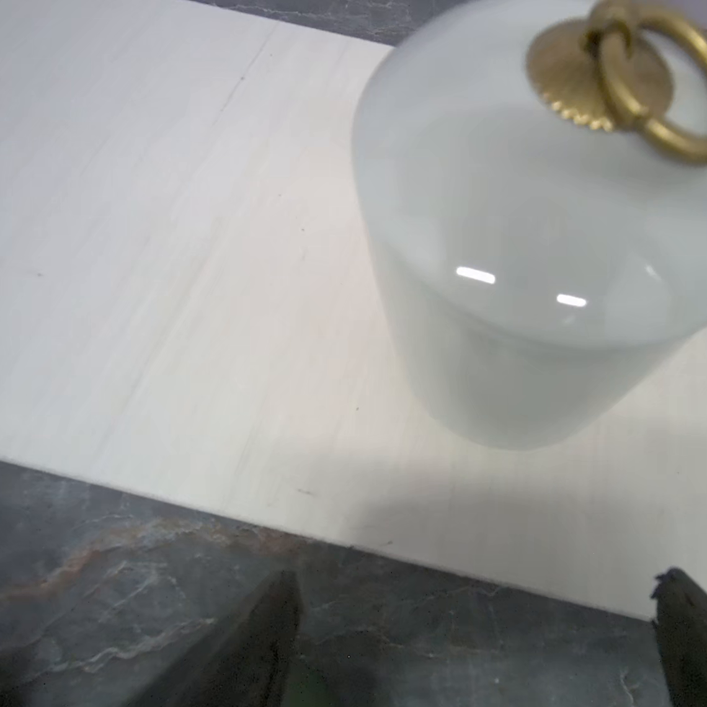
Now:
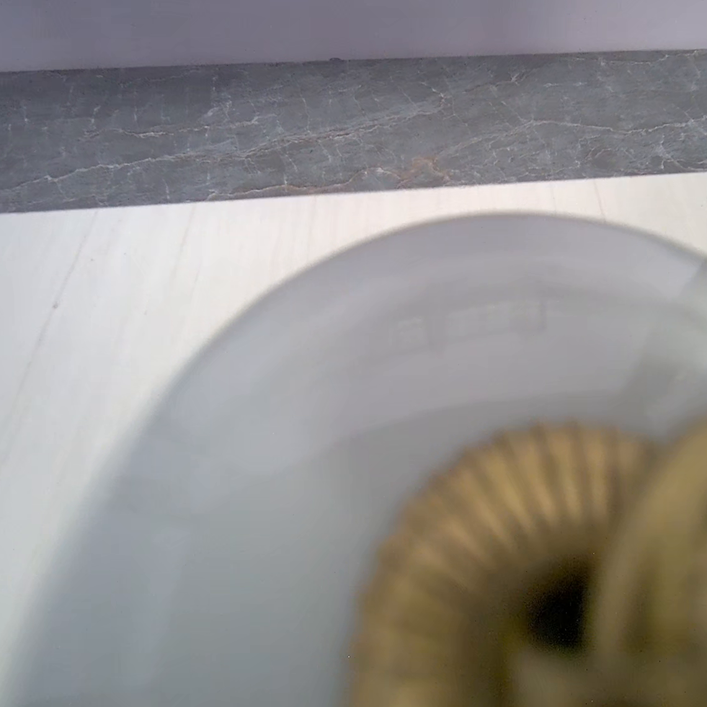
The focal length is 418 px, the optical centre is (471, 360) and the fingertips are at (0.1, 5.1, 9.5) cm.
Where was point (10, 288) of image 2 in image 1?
[214, 58]
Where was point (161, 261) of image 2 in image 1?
[320, 69]
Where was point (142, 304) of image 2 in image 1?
[304, 93]
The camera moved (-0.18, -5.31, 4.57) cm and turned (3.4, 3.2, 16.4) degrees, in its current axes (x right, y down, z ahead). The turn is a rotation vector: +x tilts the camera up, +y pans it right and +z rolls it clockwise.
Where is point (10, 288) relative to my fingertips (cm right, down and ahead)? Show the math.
In image 1: (214, 58)
Lens distortion: small, but non-square pixels can throw off triangulation
Depth by eye ≈ 13.7 cm
Right of the camera ≈ -15.2 cm
Down from the camera ≈ -2.2 cm
From the fingertips = (right, down, depth) − fingertips = (-15.2, -2.2, 13.7) − (0.1, 5.1, 9.5) = (-15.3, -7.3, 4.2) cm
Between the fingers? no
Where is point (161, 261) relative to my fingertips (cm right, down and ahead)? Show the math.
In image 1: (320, 69)
Lens distortion: small, but non-square pixels can throw off triangulation
Depth by eye ≈ 14.2 cm
Right of the camera ≈ -10.6 cm
Down from the camera ≈ -3.1 cm
From the fingertips = (right, down, depth) − fingertips = (-10.6, -3.1, 14.2) − (0.1, 5.1, 9.5) = (-10.7, -8.2, 4.7) cm
Between the fingers? no
